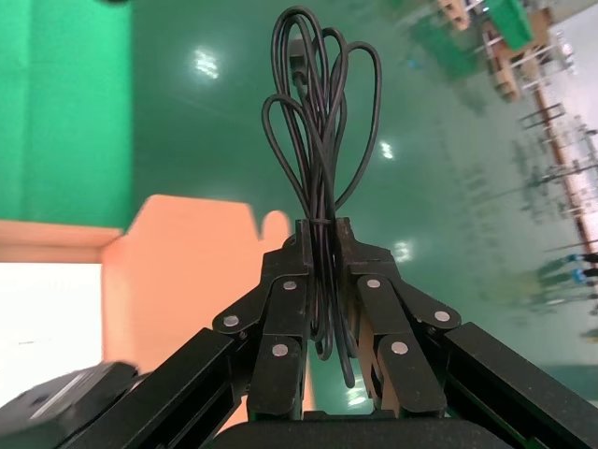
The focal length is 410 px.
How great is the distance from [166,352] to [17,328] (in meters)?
0.132

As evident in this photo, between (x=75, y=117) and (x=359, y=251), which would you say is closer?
(x=359, y=251)

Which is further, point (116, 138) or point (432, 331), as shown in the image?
point (116, 138)

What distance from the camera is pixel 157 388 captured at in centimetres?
7.9

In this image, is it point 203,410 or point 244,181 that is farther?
point 244,181

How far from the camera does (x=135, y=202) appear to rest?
47.7 cm

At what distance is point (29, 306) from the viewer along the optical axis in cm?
37.0

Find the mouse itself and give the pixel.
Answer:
[54,412]

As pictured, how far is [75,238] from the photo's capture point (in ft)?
1.272

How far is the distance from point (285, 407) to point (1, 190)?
1.383ft

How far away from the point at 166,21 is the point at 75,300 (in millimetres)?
422

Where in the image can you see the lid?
(179, 271)

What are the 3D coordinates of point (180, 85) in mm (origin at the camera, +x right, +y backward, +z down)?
(-169, -582, -198)

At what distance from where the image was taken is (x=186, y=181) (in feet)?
1.771

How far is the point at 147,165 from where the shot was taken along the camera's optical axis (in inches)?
19.80

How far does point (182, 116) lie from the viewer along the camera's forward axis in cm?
56.7

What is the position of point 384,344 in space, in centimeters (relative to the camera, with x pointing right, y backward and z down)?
(1.9, -8.8, 2.6)

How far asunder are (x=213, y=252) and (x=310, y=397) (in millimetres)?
224

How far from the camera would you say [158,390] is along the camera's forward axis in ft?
0.256
